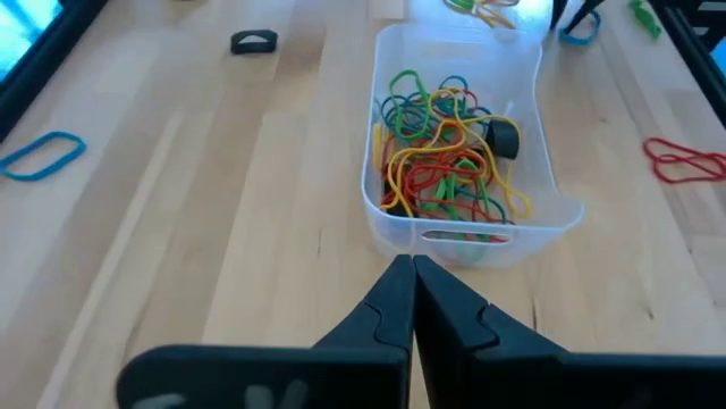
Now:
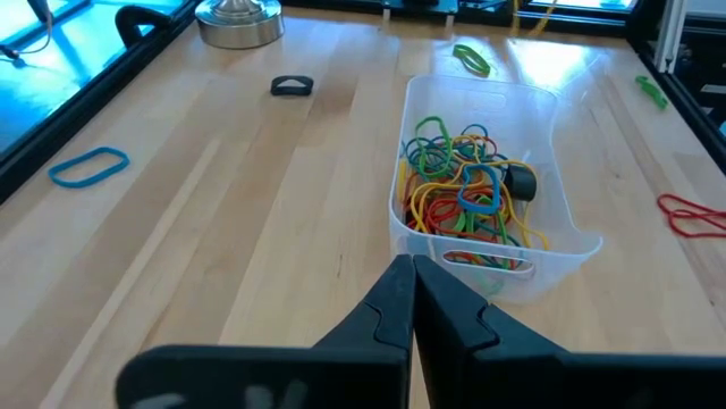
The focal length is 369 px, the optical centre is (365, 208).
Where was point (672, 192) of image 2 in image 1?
[659, 135]
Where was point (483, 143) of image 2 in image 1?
[463, 97]
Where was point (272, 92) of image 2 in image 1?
[233, 51]
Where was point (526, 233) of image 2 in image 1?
[509, 194]
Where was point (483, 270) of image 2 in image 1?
[464, 244]
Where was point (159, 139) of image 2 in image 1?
[114, 116]
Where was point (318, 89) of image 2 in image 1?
[283, 43]
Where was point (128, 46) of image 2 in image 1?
[64, 2]
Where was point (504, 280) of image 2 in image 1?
[485, 248]
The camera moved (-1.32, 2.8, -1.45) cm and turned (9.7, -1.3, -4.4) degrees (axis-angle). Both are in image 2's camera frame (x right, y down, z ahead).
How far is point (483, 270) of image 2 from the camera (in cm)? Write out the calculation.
Match in image 1: (464, 244)
Lens distortion: small
Without the rotation = (464, 244) rotated by (-9.7, 1.3, 4.4) degrees = (471, 317)
Parallax in y = 317 - 270 = 47 px
Pixels from centre = 317 - 208 = 109 px
Depth = (focal length × move down - pixels from centre × move ahead) / parallax = (369 × 2.8 - 109 × (-1.45)) / 47 = (1033.2 - (-158.05)) / 47 = 1191.25 / 47 = 25.3 cm
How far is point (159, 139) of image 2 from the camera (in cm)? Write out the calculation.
Match in image 1: (114, 116)
Lens distortion: small
Without the rotation = (114, 116) rotated by (-9.7, 1.3, 4.4) degrees = (139, 163)
Parallax in y = 163 - 139 = 24 px
Pixels from centre = 163 - 208 = -45 px
Depth = (focal length × move down - pixels from centre × move ahead) / parallax = (369 × 2.8 - (-45) × (-1.45)) / 24 = (1033.2 - 65.25) / 24 = 967.95 / 24 = 40.3 cm
